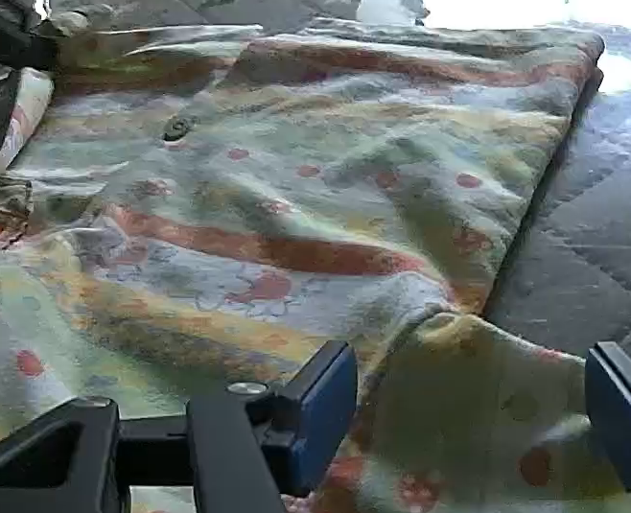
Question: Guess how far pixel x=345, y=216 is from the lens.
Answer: 240 millimetres.

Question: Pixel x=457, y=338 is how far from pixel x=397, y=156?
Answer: 101 millimetres.

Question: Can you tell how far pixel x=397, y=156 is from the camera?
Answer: 258 millimetres.

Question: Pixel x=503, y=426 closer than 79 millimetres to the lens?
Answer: No.

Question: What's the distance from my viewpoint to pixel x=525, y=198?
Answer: 232 millimetres.

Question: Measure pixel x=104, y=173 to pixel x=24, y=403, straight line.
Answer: 141 millimetres.

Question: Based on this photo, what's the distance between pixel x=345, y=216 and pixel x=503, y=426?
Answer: 100 millimetres.

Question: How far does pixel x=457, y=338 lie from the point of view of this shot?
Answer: 176 millimetres.

